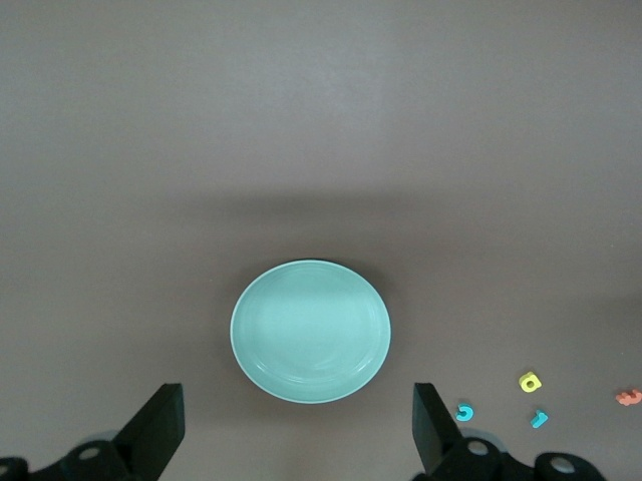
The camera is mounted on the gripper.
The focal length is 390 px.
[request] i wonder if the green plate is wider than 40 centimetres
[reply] nope
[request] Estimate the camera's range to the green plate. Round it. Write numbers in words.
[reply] fifty centimetres
